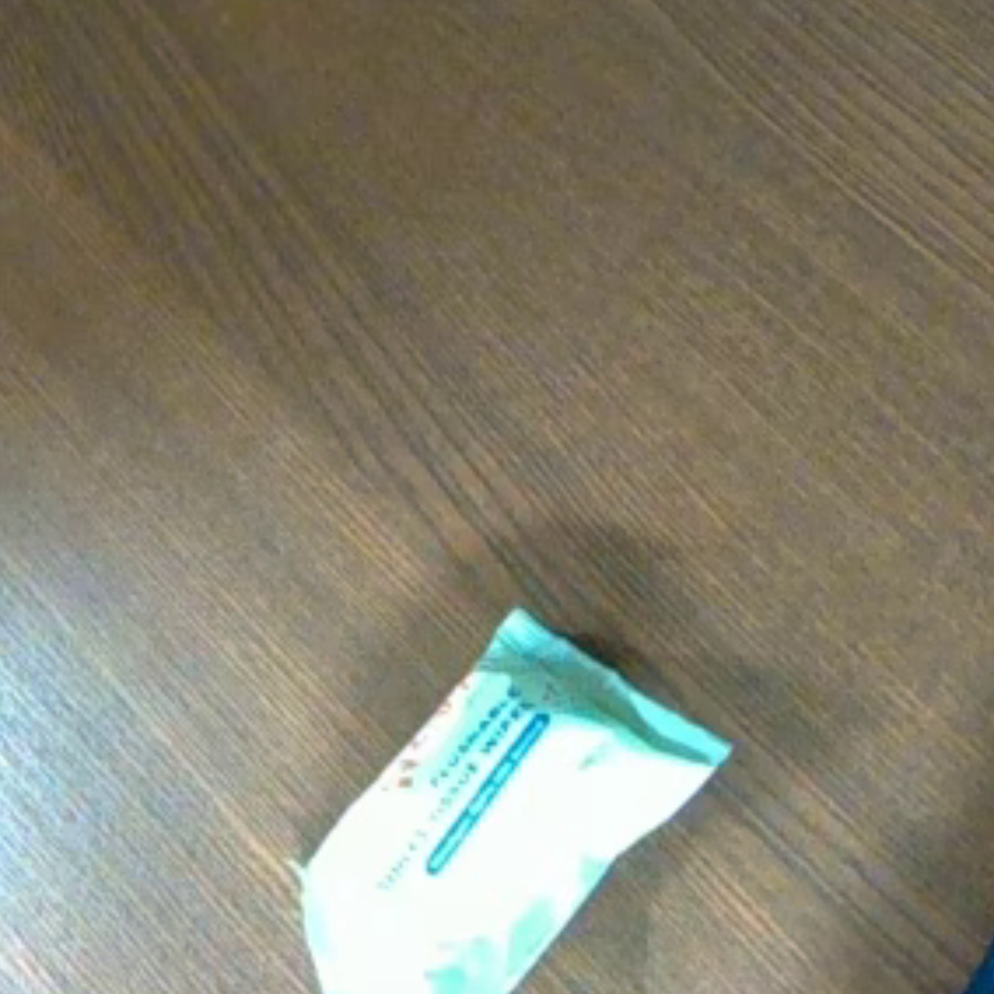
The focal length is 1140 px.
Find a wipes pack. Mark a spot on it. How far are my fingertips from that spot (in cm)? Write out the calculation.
Where the fingertips would meet: at (527, 794), depth ≈ 9.5 cm
Wipes pack: at (547, 768), depth ≈ 28.7 cm
Ahead = object depth - fingertip depth = 28.7 - 9.5 = 19.2 cm
Right of the fingertips ≈ 0.3 cm
Down from the fingertips ≈ 6.1 cm
Straight-line distance = √(ahead² + right² + down²) = √(19.2² + 0.3² + 6.1²) = 20.1 cm
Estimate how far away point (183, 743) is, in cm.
34.4
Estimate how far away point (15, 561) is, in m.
0.362
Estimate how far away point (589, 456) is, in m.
0.349
